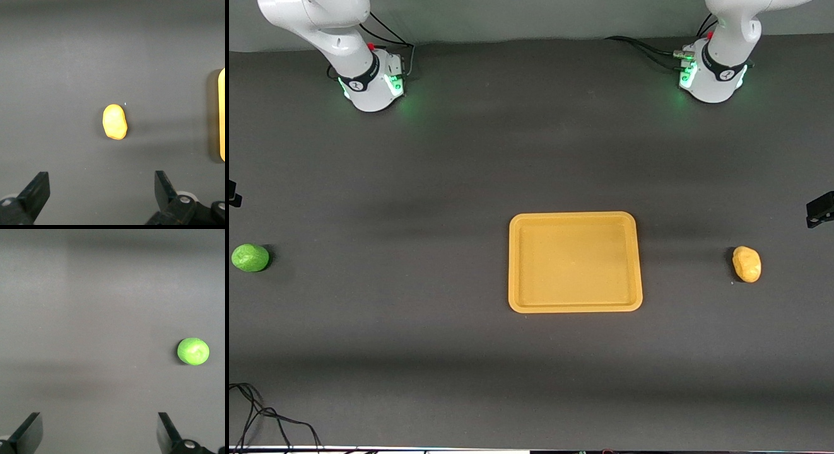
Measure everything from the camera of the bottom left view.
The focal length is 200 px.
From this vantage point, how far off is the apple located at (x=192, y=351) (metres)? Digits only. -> 0.479
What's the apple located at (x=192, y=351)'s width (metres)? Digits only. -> 0.077
